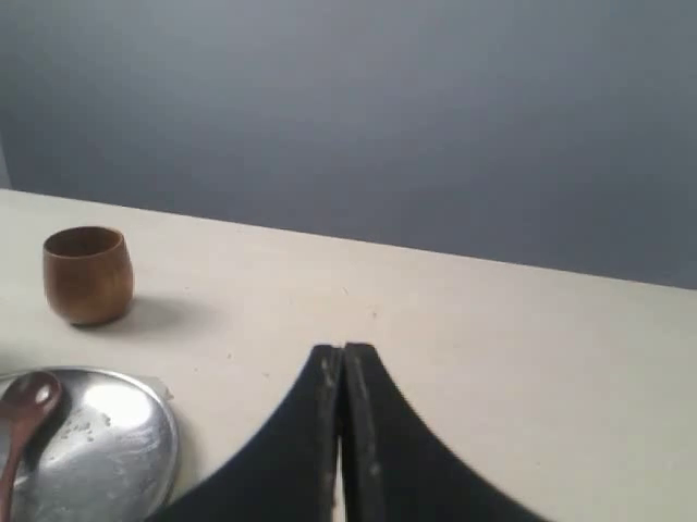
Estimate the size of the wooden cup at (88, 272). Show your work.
Actual size ~ 9.3 cm
Edges: (88, 226), (88, 324)
Size in pixels = 324 - 226 = 98 px
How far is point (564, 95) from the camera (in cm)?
76.1
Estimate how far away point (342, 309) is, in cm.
55.2
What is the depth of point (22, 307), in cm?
52.2
